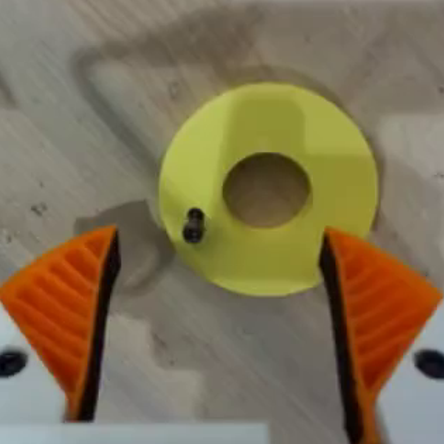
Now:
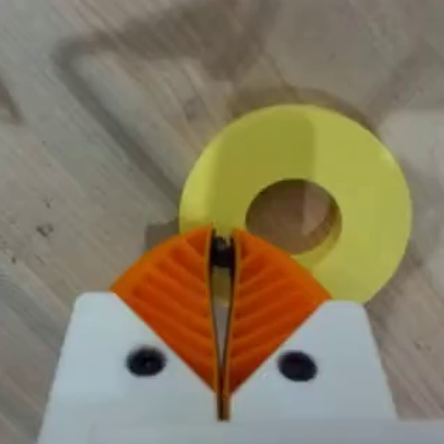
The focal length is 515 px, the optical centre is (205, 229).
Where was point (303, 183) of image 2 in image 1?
[277, 157]
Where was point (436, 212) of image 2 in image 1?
[409, 185]
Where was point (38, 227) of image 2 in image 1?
[33, 206]
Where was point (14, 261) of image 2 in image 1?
[10, 240]
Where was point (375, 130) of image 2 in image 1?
[345, 107]
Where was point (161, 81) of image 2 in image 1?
[146, 63]
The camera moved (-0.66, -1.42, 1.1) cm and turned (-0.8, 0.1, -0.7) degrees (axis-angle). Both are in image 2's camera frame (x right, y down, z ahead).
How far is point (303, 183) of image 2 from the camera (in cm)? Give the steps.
Same point in image 1: (277, 157)
Lens distortion: small
With the camera's turn undone = (277, 157) rotated by (0.8, -0.1, 0.7) degrees = (277, 151)
Parallax in y = 151 - 183 = -32 px
Pixels from centre = 151 - 229 = -78 px
Depth = (focal length × move down - pixels from centre × move ahead) / parallax = (515 × (-1.42) - (-78) × 1.1) / (-32) = (-731.3 - (-85.8)) / (-32) = -645.5 / (-32) = 20.2 cm
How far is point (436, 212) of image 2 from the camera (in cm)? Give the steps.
Same point in image 1: (409, 185)
Lens distortion: small
With the camera's turn undone = (409, 185) rotated by (0.8, -0.1, 0.7) degrees = (409, 180)
Parallax in y = 180 - 212 = -32 px
Pixels from centre = 180 - 229 = -49 px
Depth = (focal length × move down - pixels from centre × move ahead) / parallax = (515 × (-1.42) - (-49) × 1.1) / (-32) = (-731.3 - (-53.9)) / (-32) = -677.4 / (-32) = 21.2 cm
